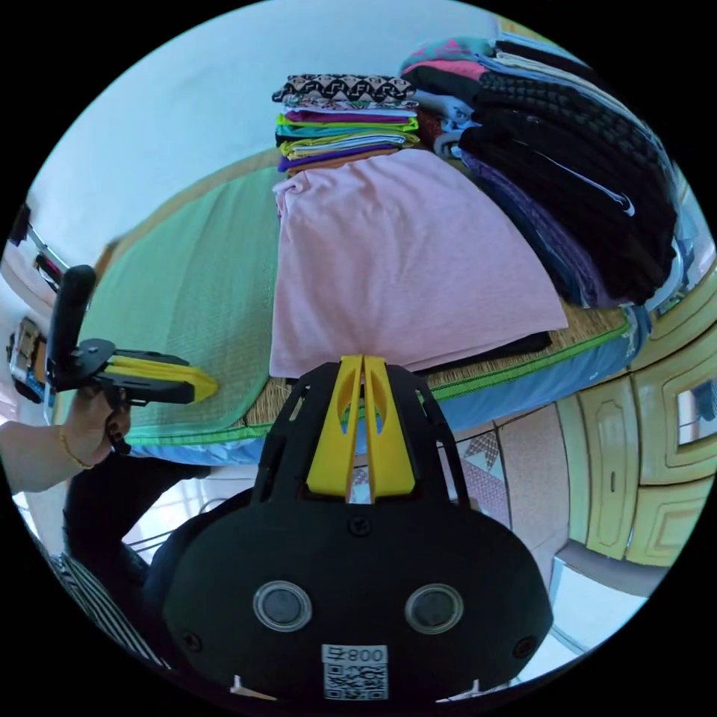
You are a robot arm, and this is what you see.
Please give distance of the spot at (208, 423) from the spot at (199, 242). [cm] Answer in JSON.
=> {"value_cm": 59.2}
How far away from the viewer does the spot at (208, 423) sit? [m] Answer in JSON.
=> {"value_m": 0.301}
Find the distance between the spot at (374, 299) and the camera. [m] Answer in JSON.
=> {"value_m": 0.277}
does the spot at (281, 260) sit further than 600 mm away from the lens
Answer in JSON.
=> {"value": false}
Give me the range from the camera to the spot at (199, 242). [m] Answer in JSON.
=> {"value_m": 0.488}
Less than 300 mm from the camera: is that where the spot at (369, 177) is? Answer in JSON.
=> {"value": false}
